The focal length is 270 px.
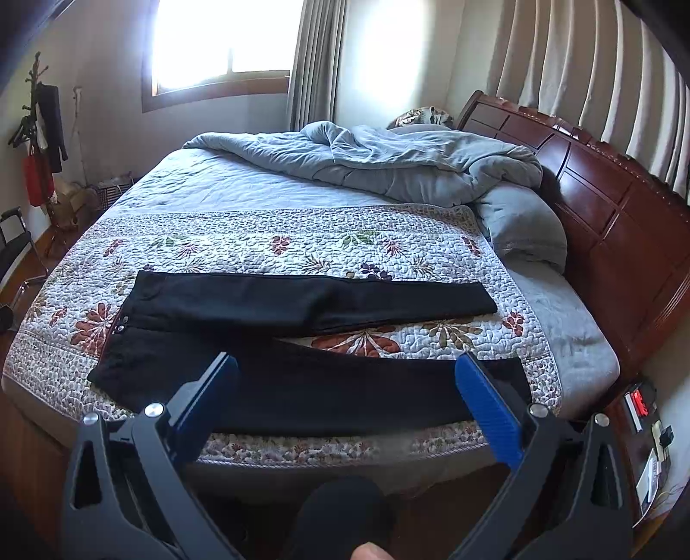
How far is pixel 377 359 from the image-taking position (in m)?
0.476

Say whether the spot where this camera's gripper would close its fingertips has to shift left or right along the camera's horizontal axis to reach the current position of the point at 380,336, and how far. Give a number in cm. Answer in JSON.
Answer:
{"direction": "right", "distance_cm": 6.5}

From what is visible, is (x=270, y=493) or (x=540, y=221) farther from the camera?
(x=540, y=221)

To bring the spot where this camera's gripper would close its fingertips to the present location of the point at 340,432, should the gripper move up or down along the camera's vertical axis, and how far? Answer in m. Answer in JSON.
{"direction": "down", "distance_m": 0.199}

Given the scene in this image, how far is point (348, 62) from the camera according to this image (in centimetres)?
150.2

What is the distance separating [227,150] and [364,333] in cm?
136.5

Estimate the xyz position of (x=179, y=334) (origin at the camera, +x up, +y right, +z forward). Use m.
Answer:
(-0.107, -0.335, 0.444)

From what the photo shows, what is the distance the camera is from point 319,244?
74.1 cm

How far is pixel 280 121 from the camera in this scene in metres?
1.833

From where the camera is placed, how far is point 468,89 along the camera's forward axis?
4.871ft

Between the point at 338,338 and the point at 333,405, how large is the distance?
0.140 meters

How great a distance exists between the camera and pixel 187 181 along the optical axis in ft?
3.475

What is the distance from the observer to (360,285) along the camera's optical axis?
2.019ft

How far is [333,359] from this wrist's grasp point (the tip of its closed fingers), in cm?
35.3

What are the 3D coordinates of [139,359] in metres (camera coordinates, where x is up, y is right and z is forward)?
(-0.149, -0.399, 0.375)

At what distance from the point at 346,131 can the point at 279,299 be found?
105.0 centimetres

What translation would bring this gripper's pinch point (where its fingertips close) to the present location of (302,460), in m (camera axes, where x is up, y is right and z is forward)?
(-0.238, -0.070, 0.205)

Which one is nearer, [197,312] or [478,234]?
[197,312]

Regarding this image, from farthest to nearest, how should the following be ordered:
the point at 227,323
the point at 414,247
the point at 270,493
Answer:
the point at 414,247 → the point at 227,323 → the point at 270,493

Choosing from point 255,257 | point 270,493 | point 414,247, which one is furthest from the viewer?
point 414,247

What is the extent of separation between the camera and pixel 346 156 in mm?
1037

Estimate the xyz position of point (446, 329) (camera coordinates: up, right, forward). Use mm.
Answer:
(-104, 215, 538)

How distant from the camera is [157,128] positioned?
158.9 centimetres

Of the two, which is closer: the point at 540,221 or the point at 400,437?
the point at 400,437

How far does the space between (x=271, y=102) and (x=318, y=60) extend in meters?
0.525

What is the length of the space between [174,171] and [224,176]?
0.349 metres

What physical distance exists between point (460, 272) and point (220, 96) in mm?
2213
